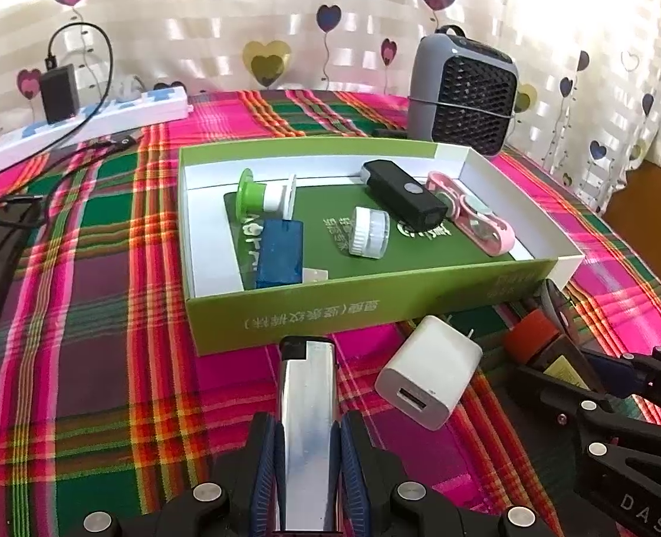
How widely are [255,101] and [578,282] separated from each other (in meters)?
0.42

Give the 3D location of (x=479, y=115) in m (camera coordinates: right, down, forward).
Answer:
(0.148, -0.157, 0.320)

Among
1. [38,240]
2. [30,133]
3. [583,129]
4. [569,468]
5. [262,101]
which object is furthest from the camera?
[583,129]

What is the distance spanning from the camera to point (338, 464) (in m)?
0.11

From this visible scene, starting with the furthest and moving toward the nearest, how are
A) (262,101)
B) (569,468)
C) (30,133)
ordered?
(262,101) > (30,133) > (569,468)

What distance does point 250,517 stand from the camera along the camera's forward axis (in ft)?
0.21

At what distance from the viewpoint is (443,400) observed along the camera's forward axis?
0.12m

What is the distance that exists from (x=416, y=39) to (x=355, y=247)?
0.50 meters

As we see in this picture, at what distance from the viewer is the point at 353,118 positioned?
0.43 m

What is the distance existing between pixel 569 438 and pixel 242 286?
18.5cm

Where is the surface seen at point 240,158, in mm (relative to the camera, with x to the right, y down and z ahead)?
(-61, -78, 242)

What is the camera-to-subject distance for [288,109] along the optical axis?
42.0cm

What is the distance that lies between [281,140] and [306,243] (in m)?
0.09

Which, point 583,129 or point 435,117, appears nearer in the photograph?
point 435,117

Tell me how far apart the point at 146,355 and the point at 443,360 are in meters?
0.13

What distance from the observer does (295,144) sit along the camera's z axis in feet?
0.82

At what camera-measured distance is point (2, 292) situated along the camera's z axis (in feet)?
0.49

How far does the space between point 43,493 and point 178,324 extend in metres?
0.10

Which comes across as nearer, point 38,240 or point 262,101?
point 38,240

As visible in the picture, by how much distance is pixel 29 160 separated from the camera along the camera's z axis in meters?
0.29

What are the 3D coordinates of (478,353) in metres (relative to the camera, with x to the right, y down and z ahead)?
(0.065, 0.035, 0.146)

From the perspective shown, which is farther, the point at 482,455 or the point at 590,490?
the point at 482,455

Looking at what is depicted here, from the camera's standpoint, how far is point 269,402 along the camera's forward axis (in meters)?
0.14
